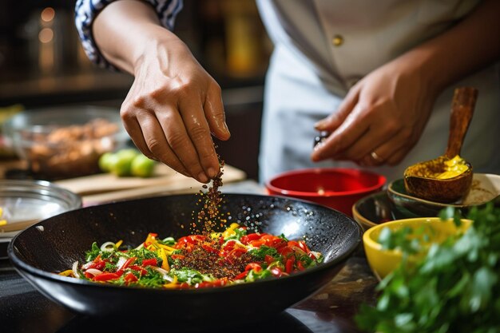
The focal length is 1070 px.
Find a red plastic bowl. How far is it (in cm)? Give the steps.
Location: (327, 185)
Opposite edges: (265, 185), (382, 187)
Apparent span = sqrt((382 - 265)**2 + (187 - 185)**2) = 117 px
True span ~ 15.6 cm
Distance = focal length * true span / apparent span = 1070 * 15.6 / 117 = 142.7 cm
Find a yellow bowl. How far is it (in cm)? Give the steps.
Location: (394, 256)
Opposite edges: (367, 255), (469, 220)
Apparent span = sqrt((469 - 367)**2 + (255 - 220)**2) = 108 px
True span ~ 10.1 cm
Distance = focal length * true span / apparent span = 1070 * 10.1 / 108 = 100.1 cm
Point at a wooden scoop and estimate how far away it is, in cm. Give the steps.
Location: (438, 166)
Opposite edges: (430, 200), (473, 88)
Apparent span = sqrt((473 - 430)**2 + (200 - 88)**2) = 120 px
True span ~ 13.8 cm
Distance = focal length * true span / apparent span = 1070 * 13.8 / 120 = 123.0 cm
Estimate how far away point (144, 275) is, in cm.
107.9
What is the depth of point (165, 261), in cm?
111.6
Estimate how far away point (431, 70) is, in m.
1.41
